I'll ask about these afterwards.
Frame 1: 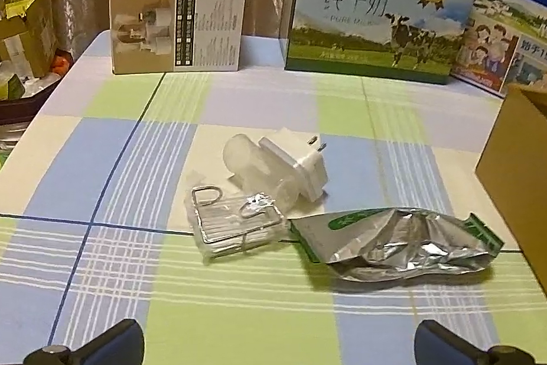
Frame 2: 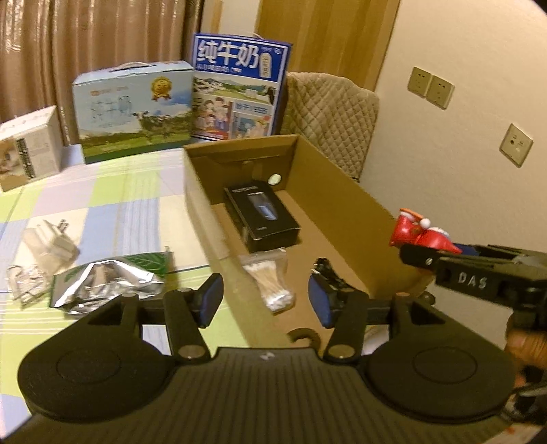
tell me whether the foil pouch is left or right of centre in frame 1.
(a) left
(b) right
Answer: (b) right
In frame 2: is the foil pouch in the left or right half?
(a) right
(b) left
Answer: (b) left
